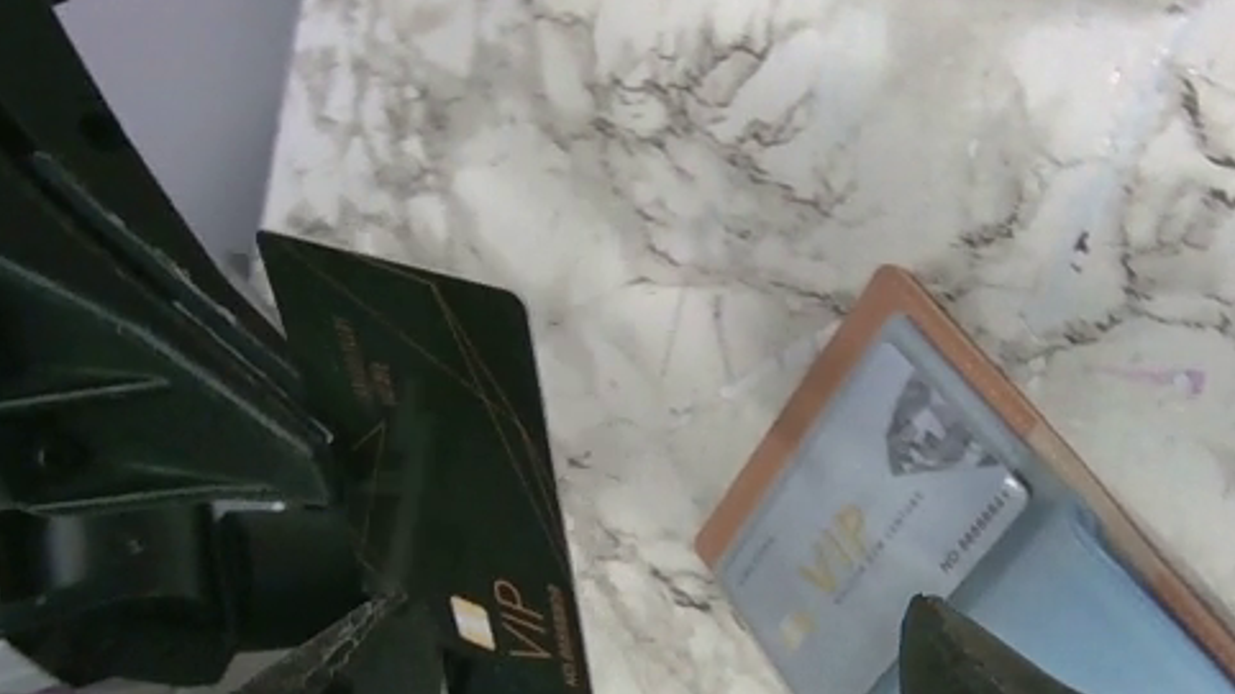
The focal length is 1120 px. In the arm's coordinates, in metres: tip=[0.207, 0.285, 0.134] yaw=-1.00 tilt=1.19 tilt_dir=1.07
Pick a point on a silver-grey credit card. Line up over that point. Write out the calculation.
Silver-grey credit card: pixel (882, 526)
Going straight down, the gripper lands at: (1111, 594)
Offset right in the picture ≈ -0.059 m
Offset up in the picture ≈ 0.015 m
Picture right, in the arm's axes = (cos(yaw), sin(yaw)) = (cos(-1.00), sin(-1.00)) = (0.540, -0.841)
Picture up, in the arm's axes = (-sin(yaw), cos(yaw)) = (0.841, 0.540)
Move = offset right · picture right + offset up · picture up = -0.059 · (0.540, -0.841) + 0.015 · (0.841, 0.540) = (-0.019, 0.058) m
New position = tip + move = (0.207, 0.285) + (-0.019, 0.058) = (0.188, 0.343) m
Distance to move = √((-0.019)² + 0.058²) = 0.061 m
Lined up before the move (within 0.02 m)? 0.061 ≥ 0.02, so no
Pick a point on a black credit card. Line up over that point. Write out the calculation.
Black credit card: pixel (439, 472)
Going straight down, the gripper lands at: (1111, 594)
Offset right in the picture ≈ -0.048 m
Offset up in the picture ≈ 0.022 m
Picture right, in the arm's axes = (cos(yaw), sin(yaw)) = (cos(-1.00), sin(-1.00)) = (0.540, -0.841)
Picture up, in the arm's axes = (-sin(yaw), cos(yaw)) = (0.841, 0.540)
Move = offset right · picture right + offset up · picture up = -0.048 · (0.540, -0.841) + 0.022 · (0.841, 0.540) = (-0.007, 0.052) m
New position = tip + move = (0.207, 0.285) + (-0.007, 0.052) = (0.200, 0.337) m
Distance to move = √((-0.007)² + 0.052²) = 0.052 m
Lined up before the move (within 0.02 m)? 0.052 ≥ 0.02, so no
